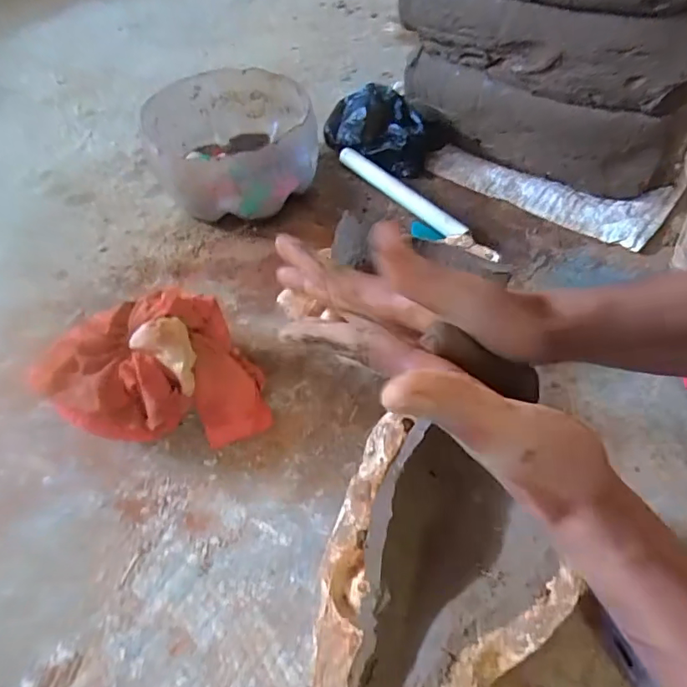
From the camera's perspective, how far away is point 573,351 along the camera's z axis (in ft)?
0.943

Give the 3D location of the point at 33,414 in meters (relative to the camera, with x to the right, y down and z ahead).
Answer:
(-0.347, 0.079, 0.564)

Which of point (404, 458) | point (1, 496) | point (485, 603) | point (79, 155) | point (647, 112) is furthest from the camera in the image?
point (79, 155)

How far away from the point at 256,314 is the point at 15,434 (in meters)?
0.292

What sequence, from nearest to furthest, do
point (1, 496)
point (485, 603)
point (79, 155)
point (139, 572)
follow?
1. point (485, 603)
2. point (139, 572)
3. point (1, 496)
4. point (79, 155)

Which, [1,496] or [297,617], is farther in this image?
[1,496]

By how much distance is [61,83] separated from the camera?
100.9cm

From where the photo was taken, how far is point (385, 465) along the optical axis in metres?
0.422

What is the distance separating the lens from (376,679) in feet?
1.209

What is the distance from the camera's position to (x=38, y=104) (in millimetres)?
929

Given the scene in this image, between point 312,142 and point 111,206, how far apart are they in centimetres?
32.6

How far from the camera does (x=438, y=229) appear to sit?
680 mm

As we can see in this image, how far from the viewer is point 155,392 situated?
45.3cm

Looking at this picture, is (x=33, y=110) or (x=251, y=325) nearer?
(x=251, y=325)

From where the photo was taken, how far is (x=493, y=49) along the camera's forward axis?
64.4 cm

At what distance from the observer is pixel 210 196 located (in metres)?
0.656

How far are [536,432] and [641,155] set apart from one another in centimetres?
61.6

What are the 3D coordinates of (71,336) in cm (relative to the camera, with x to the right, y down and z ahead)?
(-27.5, -0.8, 50.7)

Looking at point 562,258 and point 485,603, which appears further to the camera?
point 562,258

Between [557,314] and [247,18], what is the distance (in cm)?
121.9

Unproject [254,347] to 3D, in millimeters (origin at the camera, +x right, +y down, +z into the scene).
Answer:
(-108, 4, 603)

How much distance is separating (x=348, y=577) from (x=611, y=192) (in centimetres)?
62.7

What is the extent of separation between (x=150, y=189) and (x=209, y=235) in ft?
0.574
